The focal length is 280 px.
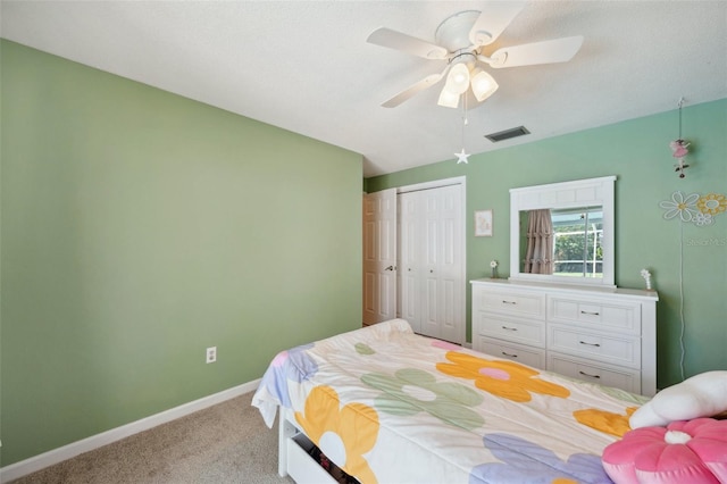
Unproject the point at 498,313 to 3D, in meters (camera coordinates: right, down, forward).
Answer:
(1.30, 0.69, 2.70)

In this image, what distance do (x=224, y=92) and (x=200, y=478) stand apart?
8.00ft

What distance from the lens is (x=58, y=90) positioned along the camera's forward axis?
5.41 ft

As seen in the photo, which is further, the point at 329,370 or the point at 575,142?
the point at 575,142

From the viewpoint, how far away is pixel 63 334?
164cm

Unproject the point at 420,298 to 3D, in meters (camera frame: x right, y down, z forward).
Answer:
(0.78, 0.76, 3.78)

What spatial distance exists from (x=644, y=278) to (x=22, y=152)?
4372mm

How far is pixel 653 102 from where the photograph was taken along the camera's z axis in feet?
6.95

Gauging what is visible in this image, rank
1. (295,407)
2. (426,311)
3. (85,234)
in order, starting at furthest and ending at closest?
1. (426,311)
2. (85,234)
3. (295,407)

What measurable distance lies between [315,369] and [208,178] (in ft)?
5.63

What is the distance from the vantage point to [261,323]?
2.52 metres

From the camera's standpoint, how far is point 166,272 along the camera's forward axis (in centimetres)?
202

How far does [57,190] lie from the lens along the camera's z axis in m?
1.63

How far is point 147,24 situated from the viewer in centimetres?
142

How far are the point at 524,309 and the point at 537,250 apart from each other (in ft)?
2.24

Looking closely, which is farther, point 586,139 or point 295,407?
point 586,139

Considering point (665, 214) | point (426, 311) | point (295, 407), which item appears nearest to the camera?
point (295, 407)

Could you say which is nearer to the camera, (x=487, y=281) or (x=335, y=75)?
(x=335, y=75)

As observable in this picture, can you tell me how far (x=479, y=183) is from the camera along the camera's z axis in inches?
129

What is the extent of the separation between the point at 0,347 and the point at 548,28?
3.30 meters

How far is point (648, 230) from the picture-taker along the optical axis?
235cm

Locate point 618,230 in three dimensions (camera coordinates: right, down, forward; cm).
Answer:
(226, -11, 247)

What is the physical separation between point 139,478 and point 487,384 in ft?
6.26
